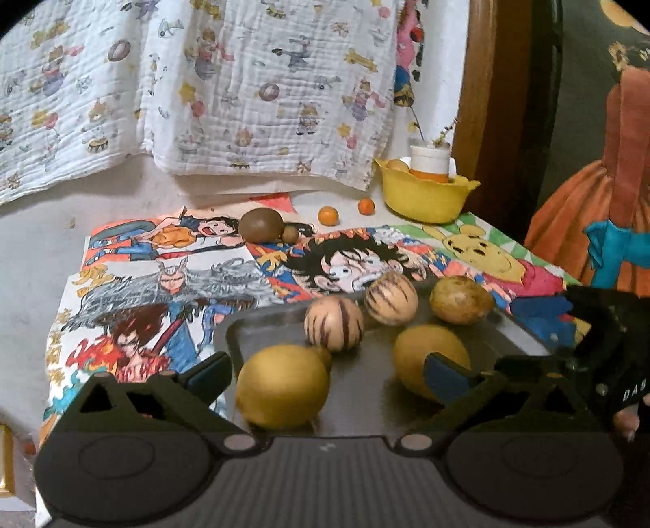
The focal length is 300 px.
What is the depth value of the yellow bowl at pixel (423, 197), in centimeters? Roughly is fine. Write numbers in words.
fifty-four centimetres
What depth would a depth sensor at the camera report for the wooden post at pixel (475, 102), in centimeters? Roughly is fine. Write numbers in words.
fifty-five centimetres
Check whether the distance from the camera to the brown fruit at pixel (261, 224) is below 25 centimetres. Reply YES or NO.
NO
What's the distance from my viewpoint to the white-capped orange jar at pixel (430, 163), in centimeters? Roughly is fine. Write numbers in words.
fifty-three centimetres
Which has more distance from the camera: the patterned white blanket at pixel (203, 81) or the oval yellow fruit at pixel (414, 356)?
the patterned white blanket
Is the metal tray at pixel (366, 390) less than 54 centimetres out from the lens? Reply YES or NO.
YES
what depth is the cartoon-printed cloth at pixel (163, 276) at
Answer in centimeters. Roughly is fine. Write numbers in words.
thirty-three centimetres
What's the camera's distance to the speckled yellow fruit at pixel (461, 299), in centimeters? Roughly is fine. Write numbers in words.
twenty-nine centimetres
